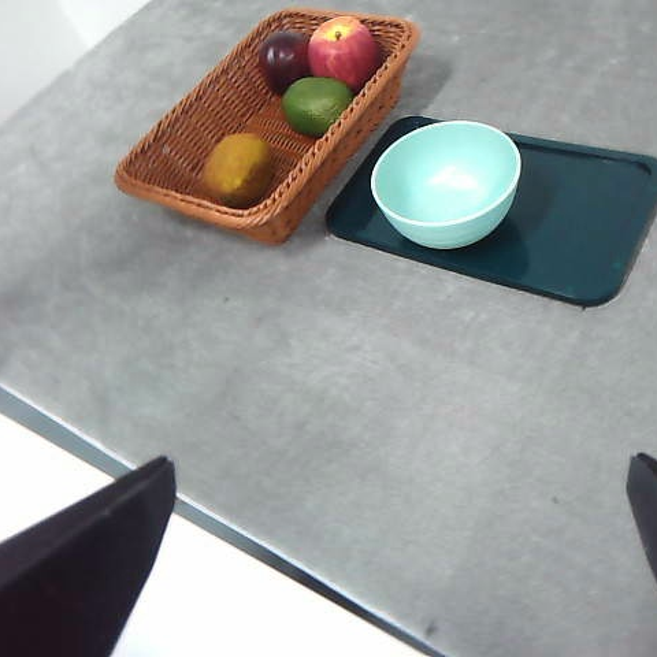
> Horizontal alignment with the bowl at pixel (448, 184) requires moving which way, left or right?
Right
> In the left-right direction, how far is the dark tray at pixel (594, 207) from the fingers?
Right: 0.159 m
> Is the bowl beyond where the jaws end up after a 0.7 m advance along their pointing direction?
No
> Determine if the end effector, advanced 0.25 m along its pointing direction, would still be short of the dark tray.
Yes
